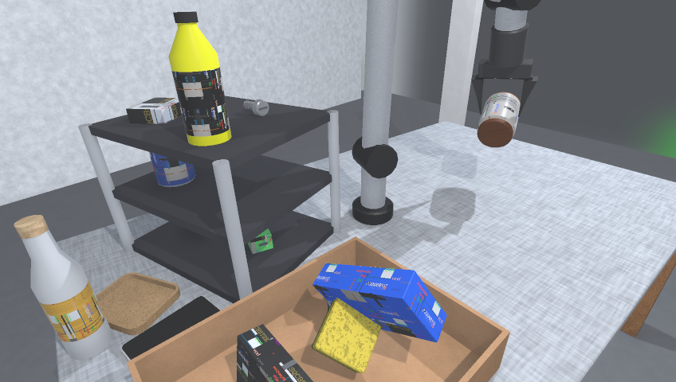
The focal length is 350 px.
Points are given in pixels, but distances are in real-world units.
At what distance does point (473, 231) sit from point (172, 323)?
642 millimetres

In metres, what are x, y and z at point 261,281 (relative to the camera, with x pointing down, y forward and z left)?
(0.168, 0.655, 0.143)

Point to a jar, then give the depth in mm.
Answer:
[498,119], 833 mm

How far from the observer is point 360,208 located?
84.3cm

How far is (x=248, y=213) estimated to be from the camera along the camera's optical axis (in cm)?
61.4

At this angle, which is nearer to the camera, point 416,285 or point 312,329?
point 416,285

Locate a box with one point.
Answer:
(385,298)

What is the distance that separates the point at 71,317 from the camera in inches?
19.68

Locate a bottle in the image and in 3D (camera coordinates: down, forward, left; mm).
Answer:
(198, 83), at (-150, 495, 195)

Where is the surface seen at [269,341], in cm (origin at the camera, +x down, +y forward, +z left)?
(19.2, 44.8, 8.7)

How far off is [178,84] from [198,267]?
1.187 ft

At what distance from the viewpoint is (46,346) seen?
166.3 centimetres

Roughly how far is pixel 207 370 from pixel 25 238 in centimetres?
29.5

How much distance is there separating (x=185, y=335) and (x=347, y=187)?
24.45 inches

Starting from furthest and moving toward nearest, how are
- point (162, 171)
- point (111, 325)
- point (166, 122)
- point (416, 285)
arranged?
point (162, 171) > point (166, 122) > point (111, 325) > point (416, 285)

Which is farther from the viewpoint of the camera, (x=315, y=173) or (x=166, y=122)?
(x=315, y=173)

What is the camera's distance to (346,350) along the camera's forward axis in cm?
46.9

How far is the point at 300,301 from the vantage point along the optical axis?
620 mm

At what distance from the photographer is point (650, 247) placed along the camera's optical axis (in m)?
0.745

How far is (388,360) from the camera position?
0.520 m
